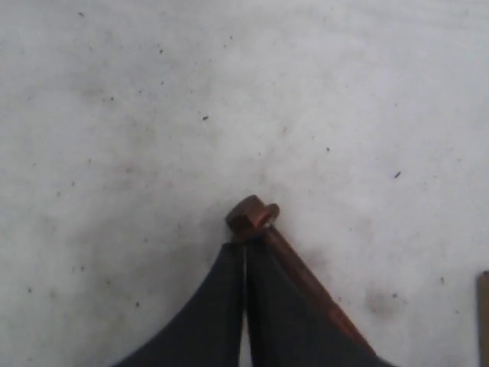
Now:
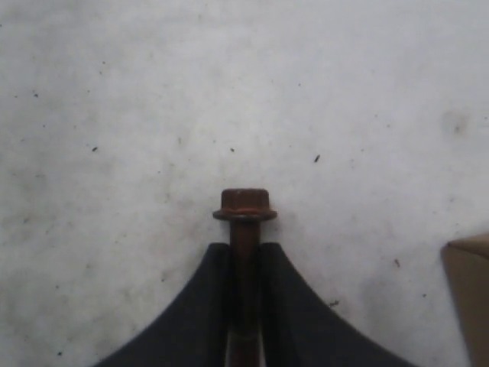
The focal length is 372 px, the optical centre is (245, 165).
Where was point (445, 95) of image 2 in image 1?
out of view
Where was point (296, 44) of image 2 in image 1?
[401, 69]
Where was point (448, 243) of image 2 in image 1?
[485, 272]
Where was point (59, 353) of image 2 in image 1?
[137, 304]
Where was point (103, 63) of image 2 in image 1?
[229, 38]
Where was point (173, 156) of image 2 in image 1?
[274, 142]
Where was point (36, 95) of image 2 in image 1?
[160, 52]
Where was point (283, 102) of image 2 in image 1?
[379, 117]
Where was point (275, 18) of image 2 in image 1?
[388, 41]
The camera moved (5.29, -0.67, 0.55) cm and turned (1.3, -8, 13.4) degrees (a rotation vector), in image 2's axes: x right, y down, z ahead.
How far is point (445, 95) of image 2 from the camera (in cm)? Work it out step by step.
Same point in image 1: out of view, so can't triangulate
Depth by eye ≈ 13.3 cm
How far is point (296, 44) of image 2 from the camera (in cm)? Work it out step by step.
Same point in image 1: (401, 69)
Lens distortion: small
With the camera's turn undone = (401, 69) rotated by (-1.3, 8, -13.4) degrees = (436, 30)
Shift in x = 436 - 296 = 140 px
Pixels from centre = 436 - 245 = 191 px
Depth = (focal length * move right - pixels from centre * move ahead) / shift = (372 * 5.29 - 191 * 0.55) / 140 = (1967.88 - 105.05) / 140 = 1862.83 / 140 = 13.3 cm
